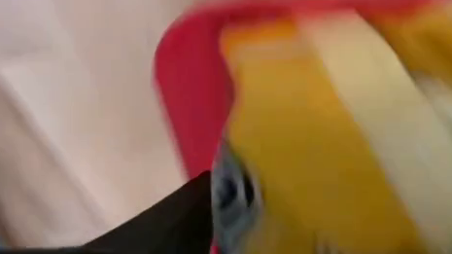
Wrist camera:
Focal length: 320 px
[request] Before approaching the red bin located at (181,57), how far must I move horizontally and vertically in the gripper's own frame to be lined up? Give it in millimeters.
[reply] left by 43 millimeters; up by 37 millimeters
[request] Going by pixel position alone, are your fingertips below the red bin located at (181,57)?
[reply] yes
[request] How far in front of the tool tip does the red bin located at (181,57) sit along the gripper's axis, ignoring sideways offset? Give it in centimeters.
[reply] 3.9 centimeters
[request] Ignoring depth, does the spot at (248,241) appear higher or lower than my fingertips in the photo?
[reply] lower
